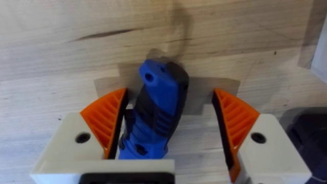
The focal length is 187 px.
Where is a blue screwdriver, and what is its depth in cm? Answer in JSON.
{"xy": [155, 110], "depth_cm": 16.3}
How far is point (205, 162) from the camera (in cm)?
26.9
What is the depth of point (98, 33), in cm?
16.2
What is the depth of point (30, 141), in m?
0.240
